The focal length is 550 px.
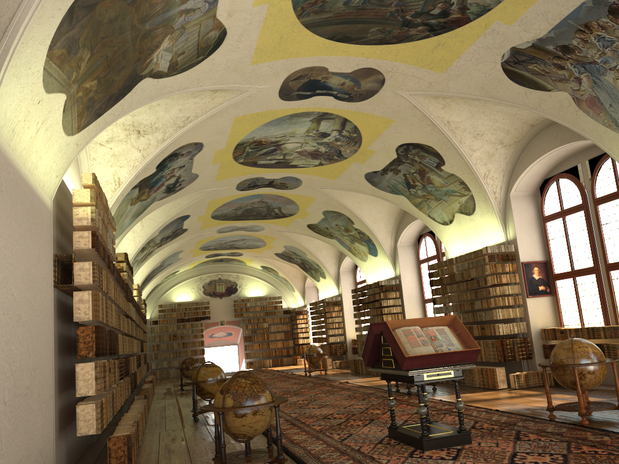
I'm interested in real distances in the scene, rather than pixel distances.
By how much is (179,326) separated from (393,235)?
19.2 metres

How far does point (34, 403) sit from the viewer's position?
6.51m

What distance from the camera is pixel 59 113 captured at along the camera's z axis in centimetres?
716

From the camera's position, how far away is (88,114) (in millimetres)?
8132

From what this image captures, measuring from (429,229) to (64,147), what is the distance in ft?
53.8

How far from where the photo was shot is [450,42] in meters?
10.9

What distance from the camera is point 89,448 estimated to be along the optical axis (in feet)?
36.2

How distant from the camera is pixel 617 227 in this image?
12946mm

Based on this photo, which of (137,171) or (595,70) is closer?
(595,70)

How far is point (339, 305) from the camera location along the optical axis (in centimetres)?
3001

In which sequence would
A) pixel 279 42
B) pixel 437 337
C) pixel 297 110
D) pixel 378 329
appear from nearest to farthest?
pixel 437 337 → pixel 378 329 → pixel 279 42 → pixel 297 110

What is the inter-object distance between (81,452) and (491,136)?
39.6 feet

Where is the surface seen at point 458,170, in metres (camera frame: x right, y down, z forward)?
(4.23, -1.74, 15.45)

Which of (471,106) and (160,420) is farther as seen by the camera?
(160,420)

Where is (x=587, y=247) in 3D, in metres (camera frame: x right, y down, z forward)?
(7.09, 0.39, 13.88)

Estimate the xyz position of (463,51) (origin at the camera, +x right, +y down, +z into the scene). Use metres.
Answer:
(3.12, -3.64, 11.07)

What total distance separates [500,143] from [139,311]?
1714cm

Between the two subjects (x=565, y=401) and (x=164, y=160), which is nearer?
(x=565, y=401)

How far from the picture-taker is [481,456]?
7.36 metres

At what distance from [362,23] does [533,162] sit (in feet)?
22.3

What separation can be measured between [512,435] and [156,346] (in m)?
30.5

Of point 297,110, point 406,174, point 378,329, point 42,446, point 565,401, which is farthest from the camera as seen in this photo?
point 406,174

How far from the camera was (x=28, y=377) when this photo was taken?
631 cm
